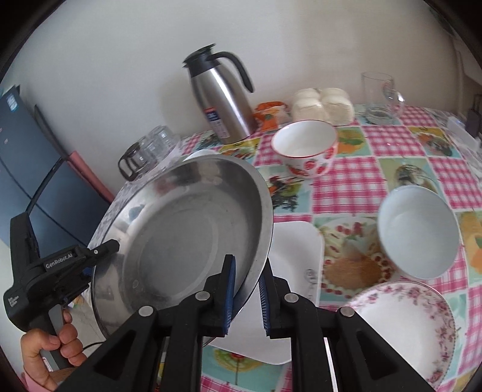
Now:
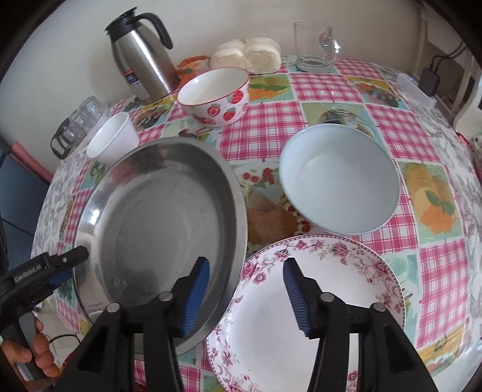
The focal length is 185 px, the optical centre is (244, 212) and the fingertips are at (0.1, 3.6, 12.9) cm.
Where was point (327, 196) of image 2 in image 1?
[407, 248]
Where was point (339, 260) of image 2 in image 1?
[412, 301]
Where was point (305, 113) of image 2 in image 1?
[383, 169]
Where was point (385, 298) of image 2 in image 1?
[442, 330]
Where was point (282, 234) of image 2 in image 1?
[369, 281]
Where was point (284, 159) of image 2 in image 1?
[380, 218]
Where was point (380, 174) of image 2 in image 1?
[445, 228]
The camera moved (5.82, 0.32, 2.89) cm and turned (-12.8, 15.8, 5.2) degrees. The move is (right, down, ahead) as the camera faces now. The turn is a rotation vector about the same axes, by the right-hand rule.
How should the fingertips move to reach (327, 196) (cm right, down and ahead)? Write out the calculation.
Match in image 1: (407, 248)
Lens distortion: too large to triangulate
Depth ≈ 16.6 cm
Right of the camera ≈ 8.0 cm
Down from the camera ≈ -1.6 cm
From the fingertips = (right, down, depth) - fingertips = (8.0, -1.6, 16.6) - (0.1, 3.6, 12.9) = (7.9, -5.2, 3.7) cm
Between the fingers? no
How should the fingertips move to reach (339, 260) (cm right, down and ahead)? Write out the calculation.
Match in image 1: (412, 301)
Lens distortion: too large to triangulate
Depth ≈ 14.9 cm
Right of the camera ≈ 8.7 cm
Down from the camera ≈ 4.4 cm
From the fingertips = (right, down, depth) - fingertips = (8.7, 4.4, 14.9) - (0.1, 3.6, 12.9) = (8.6, 0.8, 2.0) cm
Between the fingers? no
